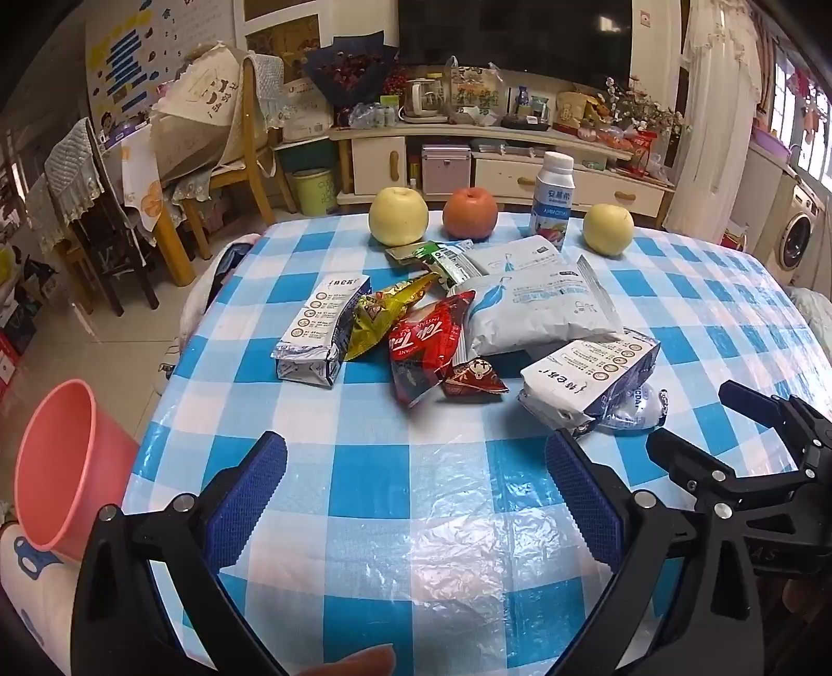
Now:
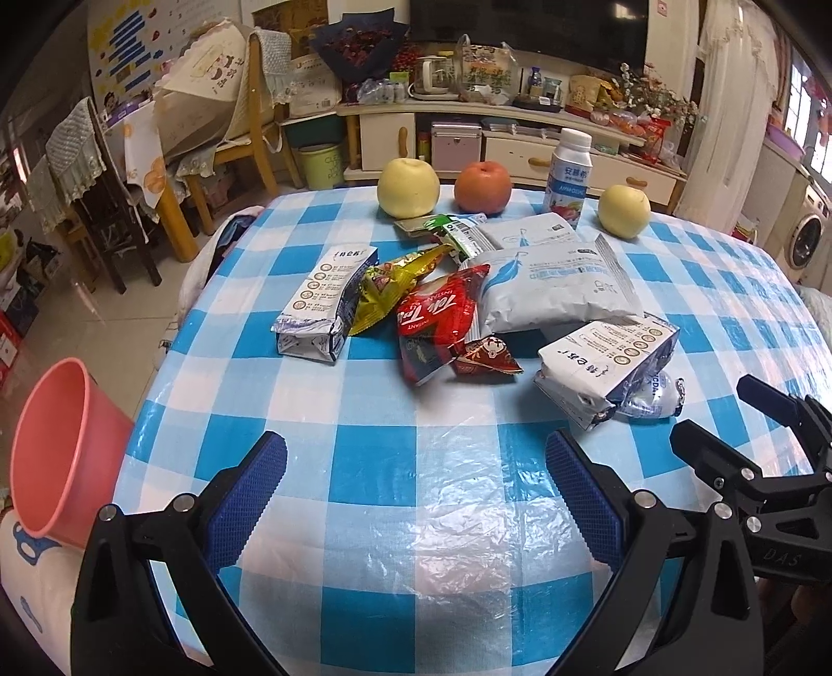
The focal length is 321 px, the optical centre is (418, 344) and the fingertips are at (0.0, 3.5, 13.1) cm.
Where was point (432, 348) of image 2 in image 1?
[421, 372]
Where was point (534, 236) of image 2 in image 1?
[519, 260]
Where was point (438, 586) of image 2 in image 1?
[432, 592]
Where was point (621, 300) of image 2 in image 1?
[601, 319]
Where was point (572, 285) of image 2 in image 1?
[553, 307]
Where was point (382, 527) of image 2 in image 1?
[379, 539]
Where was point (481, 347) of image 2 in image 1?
[467, 369]
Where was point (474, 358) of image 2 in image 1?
[462, 380]
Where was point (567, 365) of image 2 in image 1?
[547, 384]
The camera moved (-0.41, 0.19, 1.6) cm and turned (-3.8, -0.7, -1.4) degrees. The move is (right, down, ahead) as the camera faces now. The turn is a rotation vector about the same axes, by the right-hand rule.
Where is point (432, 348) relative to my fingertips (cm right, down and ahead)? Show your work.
Match in image 1: (421, 372)
Lens distortion: small
Without the rotation = (421, 372) rotated by (3.8, 0.7, 1.4) degrees = (424, 351)
Disparity in x = 424 - 432 = -8 px, too small to triangulate
Depth ≈ 18.6 cm
Right of the camera = (x - centre x) × depth / focal length = (432 - 418) × 18.6 / 321 = 0.8 cm
Down from the camera = (y - centre y) × depth / focal length = (348 - 344) × 18.6 / 321 = 0.2 cm
Offset = (right, down, depth) - fingertips = (0.8, 0.2, 18.6) - (0.0, 3.5, 13.1) = (0.8, -3.3, 5.5) cm
Between the fingers? no
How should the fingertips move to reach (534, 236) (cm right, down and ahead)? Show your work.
Match in image 1: (519, 260)
Lens distortion: small
Without the rotation = (519, 260) rotated by (3.8, 0.7, 1.4) degrees = (528, 239)
Disparity in x = 528 - 534 = -6 px, too small to triangulate
Depth ≈ 30.7 cm
Right of the camera ≈ 12.2 cm
Down from the camera ≈ -11.2 cm
Offset = (right, down, depth) - fingertips = (12.2, -11.2, 30.7) - (0.0, 3.5, 13.1) = (12.2, -14.7, 17.6) cm
Between the fingers? no
